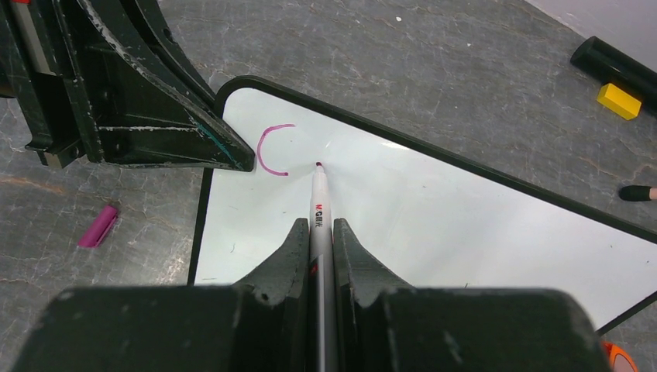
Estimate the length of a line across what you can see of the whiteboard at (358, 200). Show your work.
Real span ≈ 24.3 cm
Opposite edges: (210, 184), (616, 228)
Apparent span = √((616 − 210)² + (228 − 184)²) = 408 px
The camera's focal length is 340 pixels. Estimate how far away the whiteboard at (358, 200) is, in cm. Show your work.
Depth = focal length × real span ÷ apparent span = 340 × 24.3 ÷ 408 = 20.2 cm
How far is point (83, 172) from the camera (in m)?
0.319
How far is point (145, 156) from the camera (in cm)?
19.0
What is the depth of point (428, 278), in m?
0.235
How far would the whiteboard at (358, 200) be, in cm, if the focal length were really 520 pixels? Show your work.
Depth = focal length × real span ÷ apparent span = 520 × 24.3 ÷ 408 = 31.0 cm
